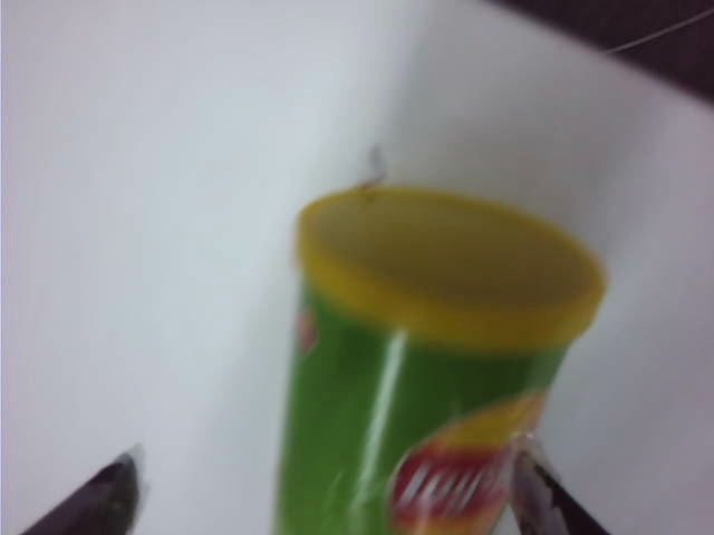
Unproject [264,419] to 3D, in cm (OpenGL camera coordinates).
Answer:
(-4.4, -6.9, -22.6)

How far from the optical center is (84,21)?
7.56 inches

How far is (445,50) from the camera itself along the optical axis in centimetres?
14.9

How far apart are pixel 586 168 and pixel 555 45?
35 millimetres

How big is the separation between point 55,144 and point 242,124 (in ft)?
0.315

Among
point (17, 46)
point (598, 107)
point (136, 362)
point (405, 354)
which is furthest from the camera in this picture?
point (136, 362)

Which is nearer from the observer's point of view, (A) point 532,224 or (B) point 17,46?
(A) point 532,224

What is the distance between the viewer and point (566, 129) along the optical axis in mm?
143

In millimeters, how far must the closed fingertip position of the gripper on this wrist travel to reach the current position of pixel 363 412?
18

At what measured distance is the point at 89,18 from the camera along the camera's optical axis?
0.625ft

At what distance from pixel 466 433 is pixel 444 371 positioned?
0.016 m

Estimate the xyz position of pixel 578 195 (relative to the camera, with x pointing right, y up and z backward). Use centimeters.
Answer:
(6.2, 2.0, -14.8)

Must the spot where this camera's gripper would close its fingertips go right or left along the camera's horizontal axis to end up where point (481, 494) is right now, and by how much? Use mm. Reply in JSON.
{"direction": "right", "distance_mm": 36}

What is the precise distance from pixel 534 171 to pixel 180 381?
183 mm

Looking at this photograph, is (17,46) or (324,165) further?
(17,46)

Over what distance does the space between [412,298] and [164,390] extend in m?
0.187

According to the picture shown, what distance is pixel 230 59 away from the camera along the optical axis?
0.574 ft

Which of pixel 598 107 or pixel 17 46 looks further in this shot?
pixel 17 46

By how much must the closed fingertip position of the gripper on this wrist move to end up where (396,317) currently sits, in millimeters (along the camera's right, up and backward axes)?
(16, 27, -5)

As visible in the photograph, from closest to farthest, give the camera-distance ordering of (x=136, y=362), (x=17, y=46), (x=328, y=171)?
(x=328, y=171) → (x=17, y=46) → (x=136, y=362)

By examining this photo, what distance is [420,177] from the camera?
0.164 metres

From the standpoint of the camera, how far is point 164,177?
0.202 m

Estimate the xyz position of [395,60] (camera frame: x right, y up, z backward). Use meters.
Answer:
(0.010, 0.063, -0.155)

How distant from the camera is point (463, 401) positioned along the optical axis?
10.3 centimetres

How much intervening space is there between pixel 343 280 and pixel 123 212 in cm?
14.8

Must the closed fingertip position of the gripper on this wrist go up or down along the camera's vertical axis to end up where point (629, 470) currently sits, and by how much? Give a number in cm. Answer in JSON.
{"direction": "down", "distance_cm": 3.1}

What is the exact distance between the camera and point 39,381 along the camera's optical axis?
281 mm
